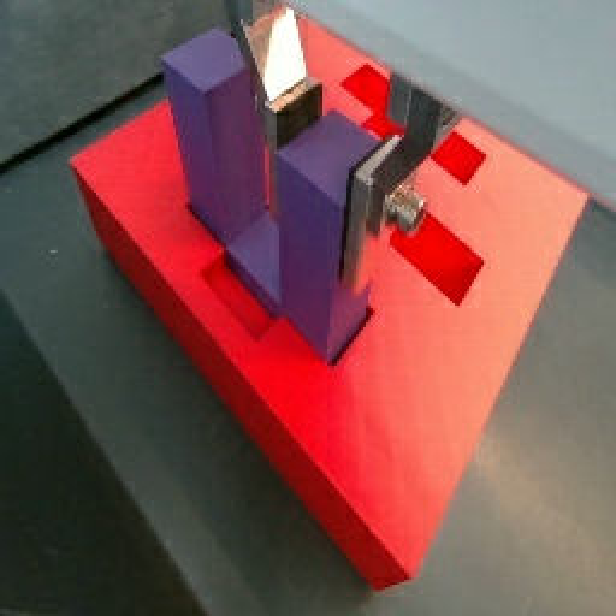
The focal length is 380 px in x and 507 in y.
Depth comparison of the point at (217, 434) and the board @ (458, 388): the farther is the point at (217, 434).
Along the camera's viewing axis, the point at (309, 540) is 18.9 centimetres out.
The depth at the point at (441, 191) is 23.2 centimetres.
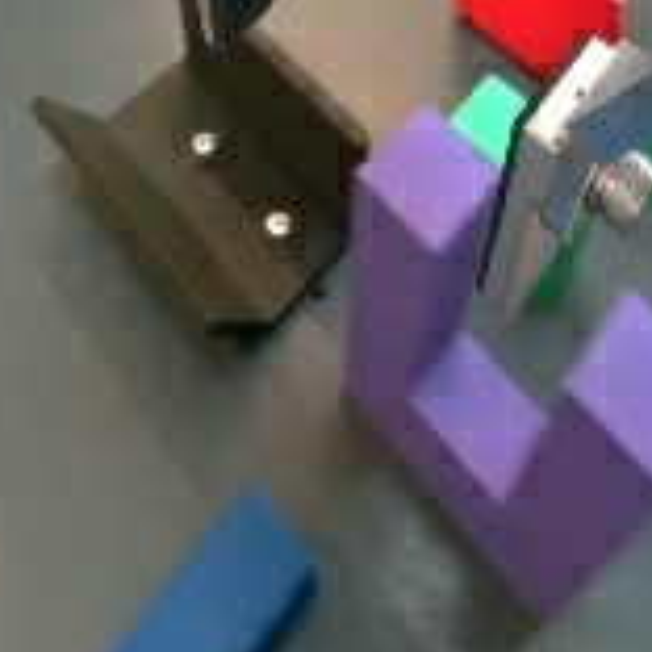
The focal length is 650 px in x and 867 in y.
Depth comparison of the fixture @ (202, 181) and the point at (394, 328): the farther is the fixture @ (202, 181).
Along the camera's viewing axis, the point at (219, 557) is 21.0 centimetres out.
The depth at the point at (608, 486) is 16.4 centimetres.
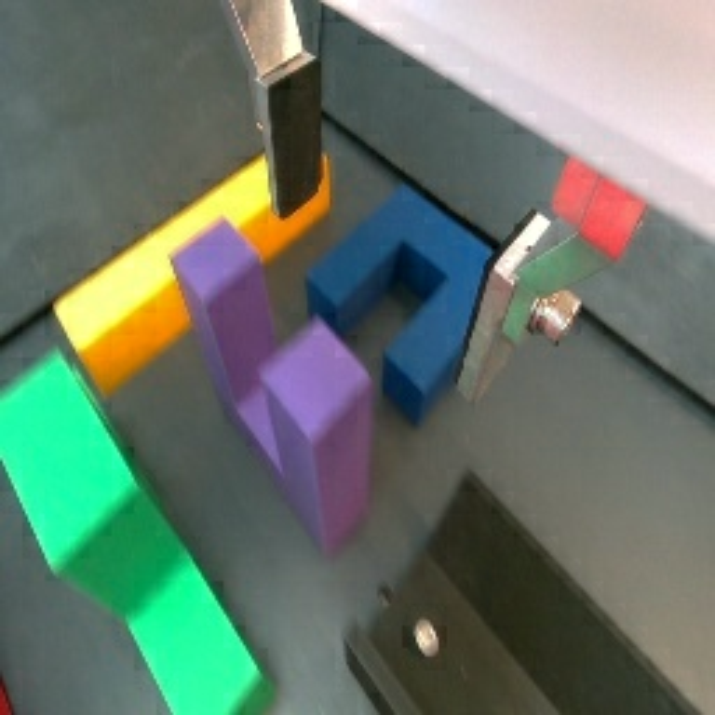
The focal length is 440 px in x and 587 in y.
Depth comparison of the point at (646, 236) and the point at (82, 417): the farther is the point at (646, 236).
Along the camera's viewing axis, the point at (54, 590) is 22.7 centimetres out.
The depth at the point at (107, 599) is 16.2 centimetres.
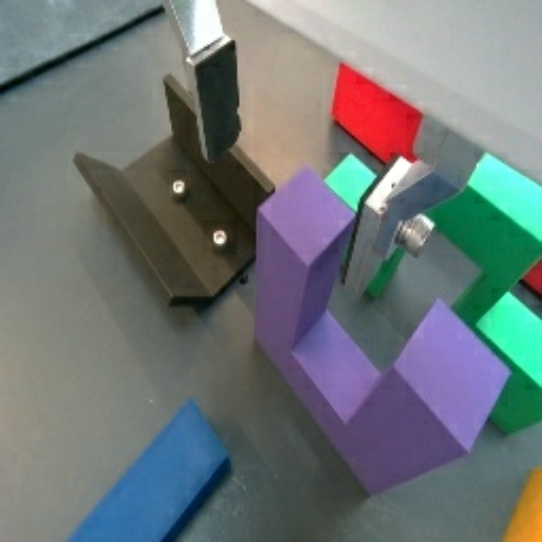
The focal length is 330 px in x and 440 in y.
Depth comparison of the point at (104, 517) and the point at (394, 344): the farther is the point at (394, 344).
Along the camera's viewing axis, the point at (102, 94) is 31.9 centimetres out.
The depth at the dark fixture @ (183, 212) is 25.5 centimetres.
